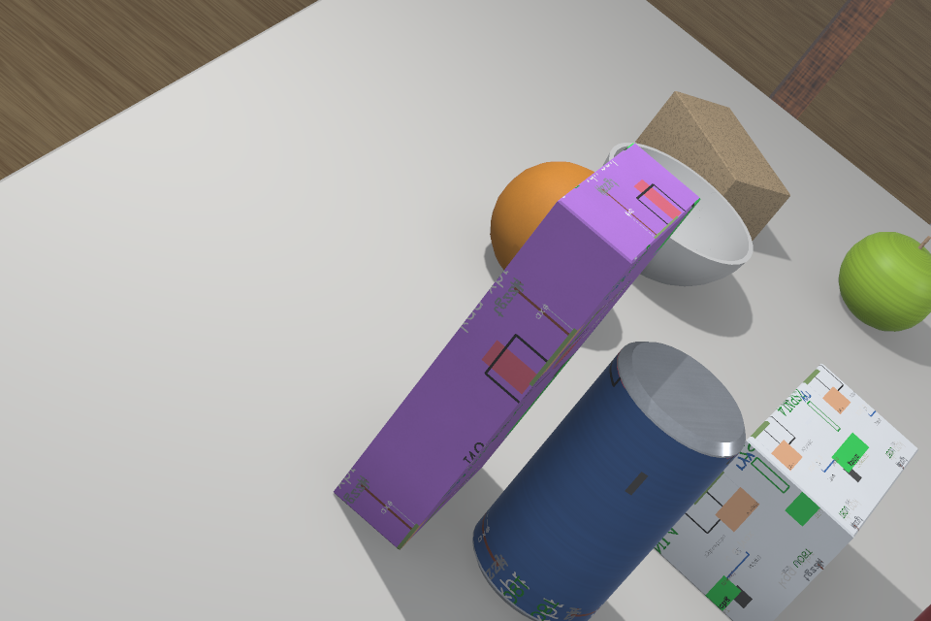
Could you estimate how far the box at (719, 155) is from the camera? No need to be exact.
Answer: ~130 cm
The can at (608, 483) vs pixel (912, 317): is the first one farther from the camera? (yes/no)
Answer: No
Report the depth value at pixel (379, 5). No need to be exact.
Answer: ~129 cm
Looking at this photo, is pixel (586, 359) farther from the camera than pixel (681, 386)? (yes/no)
Answer: Yes
What distance separates pixel (450, 437) from the camera? No need to be exact.
Answer: ~86 cm
I'd like the distance from the camera to pixel (560, 416). No need to be exact.
Answer: ~105 cm
Give me the depth of pixel (839, 476). No need to be exact.
Answer: ~100 cm
